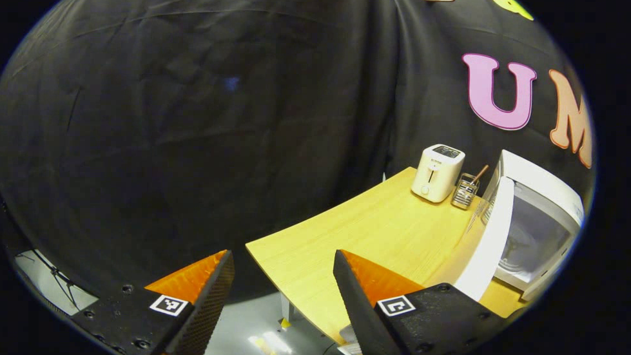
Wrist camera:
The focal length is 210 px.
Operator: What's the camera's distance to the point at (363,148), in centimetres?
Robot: 85.8 centimetres
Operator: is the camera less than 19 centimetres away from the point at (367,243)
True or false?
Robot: false
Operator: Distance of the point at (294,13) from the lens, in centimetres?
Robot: 41.2 centimetres
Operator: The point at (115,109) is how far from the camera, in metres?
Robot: 0.260 metres
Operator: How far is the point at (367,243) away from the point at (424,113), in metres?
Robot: 0.693 metres
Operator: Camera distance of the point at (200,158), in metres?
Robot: 0.435 metres
